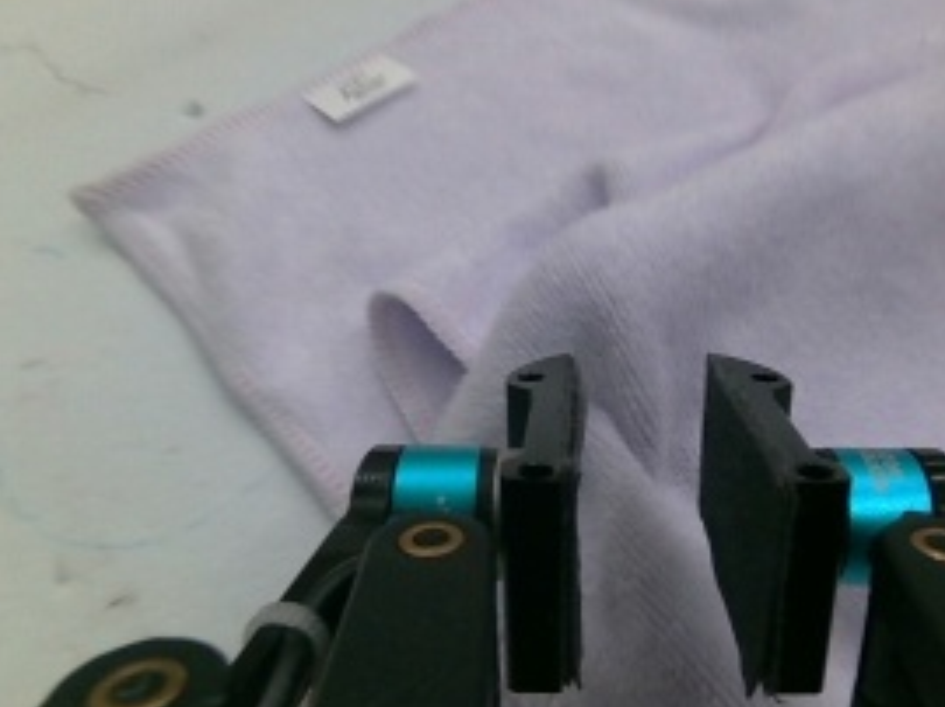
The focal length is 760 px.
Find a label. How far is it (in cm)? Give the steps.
Location: (358, 89)
Opposite edges: (319, 110), (400, 67)
Size in the image = √((400 - 319)² + (110 - 67)²) = 92 px
Real size ≈ 2.8 cm
Depth = focal length × real size / size in the image = 760 × 2.8 / 92 = 23.1 cm
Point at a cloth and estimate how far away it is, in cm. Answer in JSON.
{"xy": [925, 183], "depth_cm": 18.3}
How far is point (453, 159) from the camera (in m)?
0.21
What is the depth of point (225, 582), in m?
0.15
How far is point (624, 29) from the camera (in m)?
0.24
